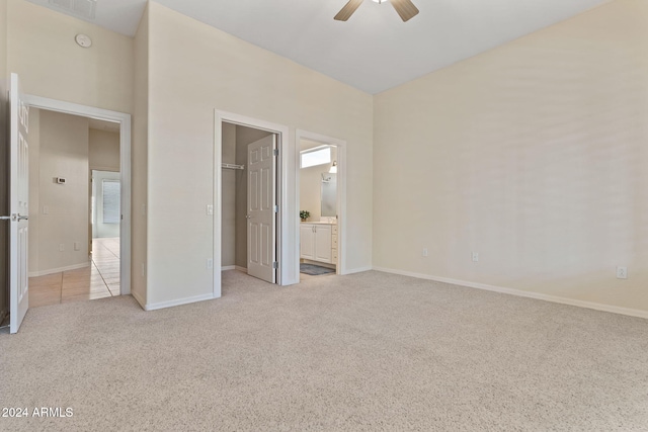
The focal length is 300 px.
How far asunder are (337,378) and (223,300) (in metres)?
1.95

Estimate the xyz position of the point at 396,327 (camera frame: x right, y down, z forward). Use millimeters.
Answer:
(606, 932, 2504)

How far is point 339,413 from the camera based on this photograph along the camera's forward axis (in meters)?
1.40

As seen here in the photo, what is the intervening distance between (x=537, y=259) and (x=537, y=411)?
2.51 metres

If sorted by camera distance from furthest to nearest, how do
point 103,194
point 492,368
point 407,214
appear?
point 103,194 > point 407,214 > point 492,368

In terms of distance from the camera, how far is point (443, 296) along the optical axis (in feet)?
11.4

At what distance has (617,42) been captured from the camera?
295 centimetres

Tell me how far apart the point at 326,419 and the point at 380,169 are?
423cm

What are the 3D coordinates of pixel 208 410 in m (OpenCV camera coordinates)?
(-0.55, 0.92, 1.41)

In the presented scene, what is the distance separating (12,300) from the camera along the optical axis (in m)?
2.28

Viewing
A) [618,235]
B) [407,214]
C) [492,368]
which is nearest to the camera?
[492,368]

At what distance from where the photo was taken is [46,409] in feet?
4.64

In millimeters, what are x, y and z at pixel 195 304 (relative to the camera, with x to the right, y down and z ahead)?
(-1342, 923, 3137)

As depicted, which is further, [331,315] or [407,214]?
[407,214]

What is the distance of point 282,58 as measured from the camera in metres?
4.00

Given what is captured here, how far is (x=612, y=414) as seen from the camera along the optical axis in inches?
55.1

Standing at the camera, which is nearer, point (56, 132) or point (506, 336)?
point (506, 336)

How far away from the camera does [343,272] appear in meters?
4.75

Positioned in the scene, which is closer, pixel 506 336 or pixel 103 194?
pixel 506 336

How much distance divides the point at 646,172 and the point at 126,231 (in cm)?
543

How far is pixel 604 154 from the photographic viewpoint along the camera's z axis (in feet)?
9.84

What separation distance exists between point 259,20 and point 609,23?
140 inches

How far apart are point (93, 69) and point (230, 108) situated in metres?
1.51
